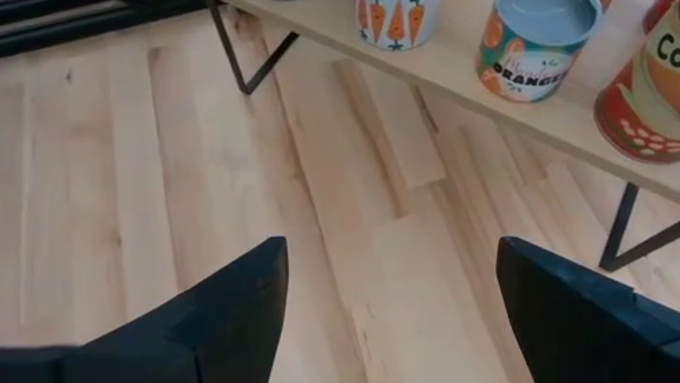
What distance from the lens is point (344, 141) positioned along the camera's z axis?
1.531 ft

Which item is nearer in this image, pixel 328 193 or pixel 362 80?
pixel 328 193

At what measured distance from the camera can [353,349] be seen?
15.15 inches

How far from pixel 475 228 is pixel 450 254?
36 mm

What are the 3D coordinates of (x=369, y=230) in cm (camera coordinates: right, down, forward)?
(2.8, 3.7, 42.7)

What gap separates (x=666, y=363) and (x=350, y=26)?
0.323 metres

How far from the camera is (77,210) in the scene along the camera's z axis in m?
0.449

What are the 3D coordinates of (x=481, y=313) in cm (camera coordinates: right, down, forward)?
(12.3, 10.6, 39.1)

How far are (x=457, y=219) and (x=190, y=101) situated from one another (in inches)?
12.24

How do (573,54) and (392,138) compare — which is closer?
(573,54)

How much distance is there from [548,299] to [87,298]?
429mm

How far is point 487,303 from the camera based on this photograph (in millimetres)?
394

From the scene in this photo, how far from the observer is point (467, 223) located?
42.5cm

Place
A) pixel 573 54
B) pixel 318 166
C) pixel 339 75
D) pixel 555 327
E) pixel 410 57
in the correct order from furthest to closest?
1. pixel 339 75
2. pixel 318 166
3. pixel 410 57
4. pixel 573 54
5. pixel 555 327

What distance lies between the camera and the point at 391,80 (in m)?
0.496

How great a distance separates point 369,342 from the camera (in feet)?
1.267

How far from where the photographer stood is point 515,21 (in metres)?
0.267

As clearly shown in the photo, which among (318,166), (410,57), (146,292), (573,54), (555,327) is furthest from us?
(318,166)

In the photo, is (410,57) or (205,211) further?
(205,211)

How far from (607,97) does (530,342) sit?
0.830ft

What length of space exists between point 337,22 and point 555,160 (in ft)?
0.864

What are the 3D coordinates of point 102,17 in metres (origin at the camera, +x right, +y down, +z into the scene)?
(-0.283, -0.208, 0.537)

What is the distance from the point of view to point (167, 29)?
54.2 centimetres
